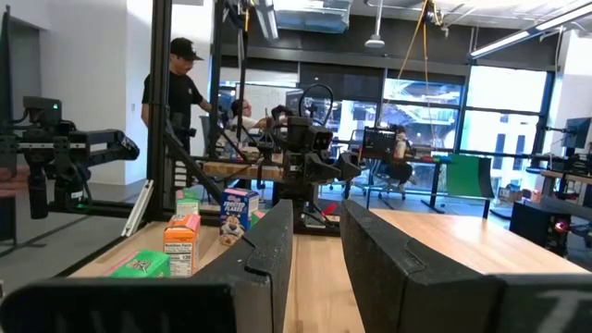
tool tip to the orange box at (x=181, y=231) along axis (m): 0.259
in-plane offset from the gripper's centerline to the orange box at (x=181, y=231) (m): 0.166 to the left, then 0.175 down
